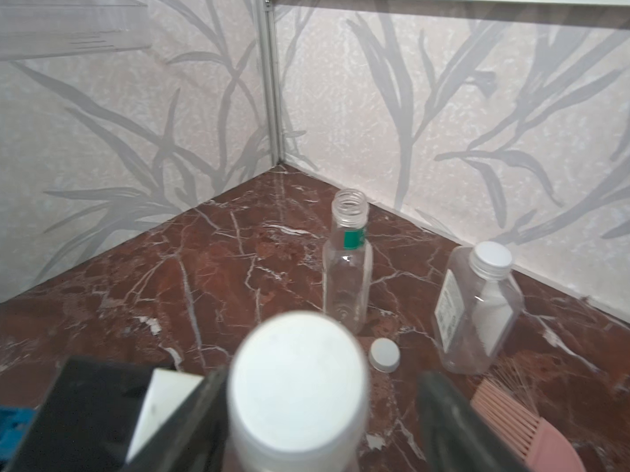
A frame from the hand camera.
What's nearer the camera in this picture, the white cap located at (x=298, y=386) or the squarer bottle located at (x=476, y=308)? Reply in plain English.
Closer: the white cap

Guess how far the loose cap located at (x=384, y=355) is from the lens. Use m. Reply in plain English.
Estimated at 0.395 m.

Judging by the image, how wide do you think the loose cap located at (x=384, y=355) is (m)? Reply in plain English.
About 0.042 m.

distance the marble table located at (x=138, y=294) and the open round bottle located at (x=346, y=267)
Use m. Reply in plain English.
About 0.357 m.

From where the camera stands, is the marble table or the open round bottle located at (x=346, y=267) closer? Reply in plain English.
The nearer one is the open round bottle.

